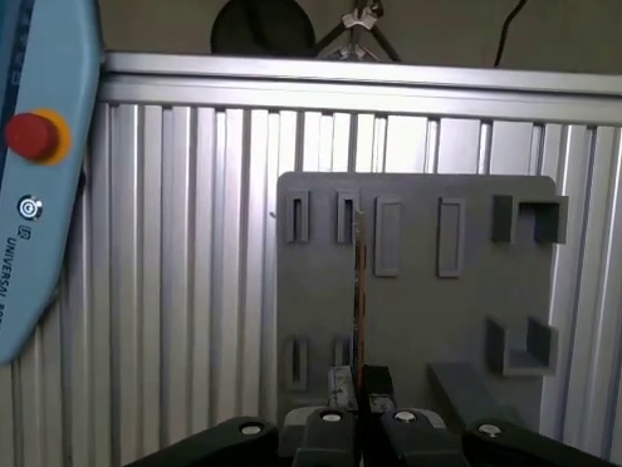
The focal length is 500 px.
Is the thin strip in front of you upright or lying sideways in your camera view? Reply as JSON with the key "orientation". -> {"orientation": "upright"}
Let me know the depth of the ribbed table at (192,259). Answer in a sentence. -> In this image, the depth of the ribbed table at (192,259) is roughly 383 millimeters.
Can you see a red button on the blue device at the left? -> Yes, there is one.
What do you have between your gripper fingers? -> A thin, copper-edged strip
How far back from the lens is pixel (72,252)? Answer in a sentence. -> Pixel (72,252) lies at roughly 384 millimeters from the camera.
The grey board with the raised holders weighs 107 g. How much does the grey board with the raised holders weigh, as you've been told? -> 107 g
